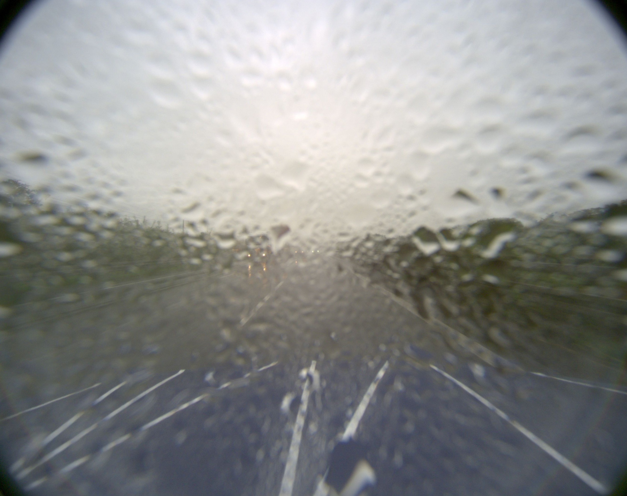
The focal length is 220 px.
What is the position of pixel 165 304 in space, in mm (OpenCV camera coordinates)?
(-4669, 1674, 6882)

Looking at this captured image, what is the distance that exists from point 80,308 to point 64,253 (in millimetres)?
10401

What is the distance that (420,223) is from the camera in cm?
246

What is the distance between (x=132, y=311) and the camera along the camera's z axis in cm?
607

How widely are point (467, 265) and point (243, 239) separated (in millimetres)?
62717

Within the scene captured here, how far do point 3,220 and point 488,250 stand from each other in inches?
997

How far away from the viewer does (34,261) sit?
12.4 meters

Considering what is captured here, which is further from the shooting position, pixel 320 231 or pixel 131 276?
pixel 131 276

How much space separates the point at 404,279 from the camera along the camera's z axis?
32.2 ft

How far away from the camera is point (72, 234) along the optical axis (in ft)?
55.2

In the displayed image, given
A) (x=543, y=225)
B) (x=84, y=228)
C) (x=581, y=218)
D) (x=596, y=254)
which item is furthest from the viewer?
(x=543, y=225)

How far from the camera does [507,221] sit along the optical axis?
3598cm

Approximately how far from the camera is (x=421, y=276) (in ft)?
27.0

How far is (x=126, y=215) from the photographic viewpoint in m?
24.6

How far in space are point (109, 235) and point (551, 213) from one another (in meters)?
53.8

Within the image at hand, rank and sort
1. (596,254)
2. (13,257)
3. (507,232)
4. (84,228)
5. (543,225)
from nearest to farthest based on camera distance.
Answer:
(596,254)
(13,257)
(84,228)
(543,225)
(507,232)

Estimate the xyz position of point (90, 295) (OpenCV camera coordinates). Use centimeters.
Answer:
(-901, 180, 885)

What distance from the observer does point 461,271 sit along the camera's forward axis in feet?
20.9

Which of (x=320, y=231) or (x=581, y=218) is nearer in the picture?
(x=320, y=231)

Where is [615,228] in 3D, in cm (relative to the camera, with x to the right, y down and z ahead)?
(3123, -226, 2287)

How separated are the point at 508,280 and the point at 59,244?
2437 cm

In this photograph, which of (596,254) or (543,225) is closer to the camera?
(596,254)

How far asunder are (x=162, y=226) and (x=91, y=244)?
46.4ft
